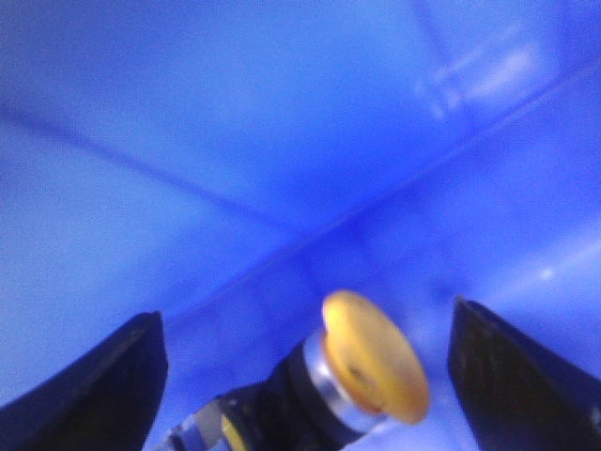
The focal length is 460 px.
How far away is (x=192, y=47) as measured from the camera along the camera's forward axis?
0.084 m

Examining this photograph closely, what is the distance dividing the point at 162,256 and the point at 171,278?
1.7 cm

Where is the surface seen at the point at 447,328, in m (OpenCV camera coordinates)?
(0.046, 0.034, 0.141)

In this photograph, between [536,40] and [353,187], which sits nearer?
[536,40]

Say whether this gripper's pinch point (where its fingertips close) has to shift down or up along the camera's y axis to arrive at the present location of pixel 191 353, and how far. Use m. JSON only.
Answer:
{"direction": "down", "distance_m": 0.022}

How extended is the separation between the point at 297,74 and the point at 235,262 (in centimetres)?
8.4

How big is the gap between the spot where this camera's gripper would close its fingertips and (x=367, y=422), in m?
0.025

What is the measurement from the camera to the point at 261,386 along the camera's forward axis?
0.131 meters

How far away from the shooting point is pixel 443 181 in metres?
0.152

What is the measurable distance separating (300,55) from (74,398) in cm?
7.5

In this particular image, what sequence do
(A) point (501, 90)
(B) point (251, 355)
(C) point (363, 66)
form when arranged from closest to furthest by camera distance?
(C) point (363, 66)
(A) point (501, 90)
(B) point (251, 355)

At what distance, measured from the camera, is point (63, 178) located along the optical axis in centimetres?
10.0

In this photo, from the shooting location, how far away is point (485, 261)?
0.141 metres

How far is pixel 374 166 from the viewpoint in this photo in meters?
0.142

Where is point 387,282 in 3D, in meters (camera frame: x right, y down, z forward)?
(0.030, 0.022, 0.153)

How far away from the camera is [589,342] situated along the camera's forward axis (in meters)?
0.124

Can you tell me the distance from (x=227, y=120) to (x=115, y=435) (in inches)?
2.65

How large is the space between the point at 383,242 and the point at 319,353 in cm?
5.0

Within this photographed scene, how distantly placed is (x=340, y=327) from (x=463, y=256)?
0.164ft

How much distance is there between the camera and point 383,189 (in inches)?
6.15

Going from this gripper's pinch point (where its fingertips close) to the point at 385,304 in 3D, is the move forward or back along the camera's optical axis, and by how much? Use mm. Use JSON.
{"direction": "forward", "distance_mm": 35}

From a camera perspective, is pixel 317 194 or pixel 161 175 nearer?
pixel 161 175

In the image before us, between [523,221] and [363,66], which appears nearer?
[363,66]

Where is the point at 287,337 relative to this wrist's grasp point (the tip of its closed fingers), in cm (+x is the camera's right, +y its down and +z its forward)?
(-0.6, 1.2, 4.8)

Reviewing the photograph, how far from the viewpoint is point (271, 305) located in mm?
170

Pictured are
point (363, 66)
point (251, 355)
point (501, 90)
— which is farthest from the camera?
point (251, 355)

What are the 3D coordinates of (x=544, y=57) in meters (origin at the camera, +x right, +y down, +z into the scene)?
(0.066, -0.042, 0.125)
